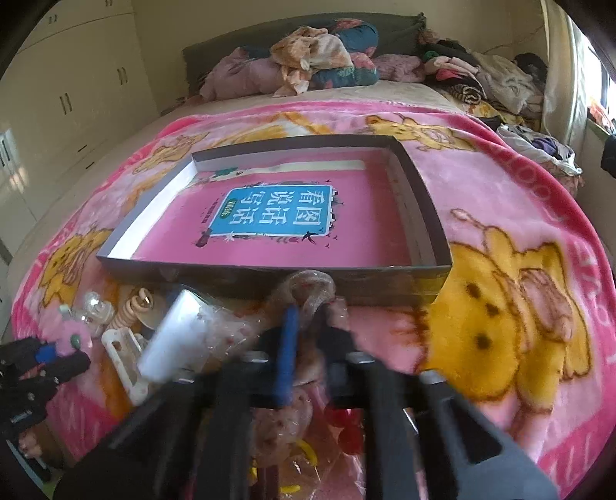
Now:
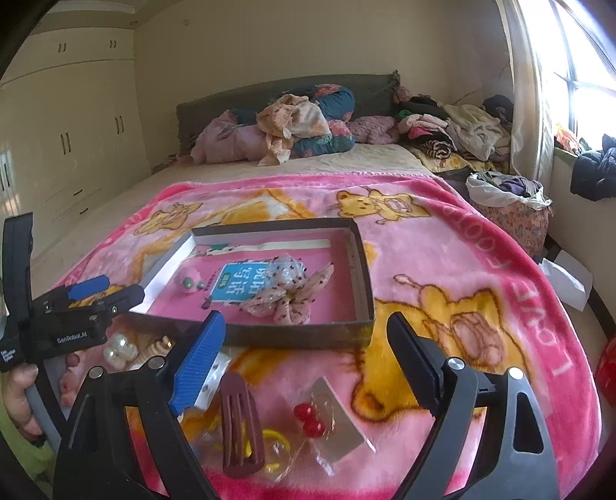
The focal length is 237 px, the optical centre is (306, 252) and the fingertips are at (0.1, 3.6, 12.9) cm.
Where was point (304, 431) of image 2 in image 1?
[341, 443]
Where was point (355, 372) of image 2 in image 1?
[416, 344]
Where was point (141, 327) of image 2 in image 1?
[123, 279]
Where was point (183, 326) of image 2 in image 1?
[169, 273]
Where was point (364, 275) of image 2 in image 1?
[420, 203]
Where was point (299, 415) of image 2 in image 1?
[334, 419]
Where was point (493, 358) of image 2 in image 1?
[567, 332]
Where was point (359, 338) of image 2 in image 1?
[424, 292]
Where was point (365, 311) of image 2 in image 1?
[426, 252]
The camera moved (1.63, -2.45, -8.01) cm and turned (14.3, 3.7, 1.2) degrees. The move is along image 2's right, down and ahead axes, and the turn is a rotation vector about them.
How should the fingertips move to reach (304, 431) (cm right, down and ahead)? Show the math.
In image 1: (341, 443)
Lens distortion: large, but it has little effect on this depth
Corrected for the turn = (341, 443) rotated by (-14.3, -3.7, -1.2) degrees = (339, 564)
Shift in y = 564 - 431 = 133 px
Pixels from centre = 564 - 252 = 312 px
Depth = (focal length · move down - pixels from centre · move ahead) / shift = (237 · (-2.45) - 312 · (-8.01)) / 133 = (-580.65 - (-2499.12)) / 133 = 1918.47 / 133 = 14.4 cm
Right of the camera ≈ -0.1 cm
Down from the camera ≈ 13.8 cm
Offset = (right, down, depth) - fingertips = (-0.1, 13.8, 14.4) - (0.1, 3.6, 12.9) = (-0.2, 10.2, 1.5) cm
Would the fingertips close on that exact spot? no
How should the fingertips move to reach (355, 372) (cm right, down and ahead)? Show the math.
In image 1: (416, 344)
Lens distortion: too large to triangulate
Depth ≈ 19.2 cm
Right of the camera ≈ 4.4 cm
Down from the camera ≈ 10.9 cm
Offset = (right, down, depth) - fingertips = (4.4, 10.9, 19.2) - (0.1, 3.6, 12.9) = (4.3, 7.3, 6.3) cm
Would the fingertips close on that exact spot? no
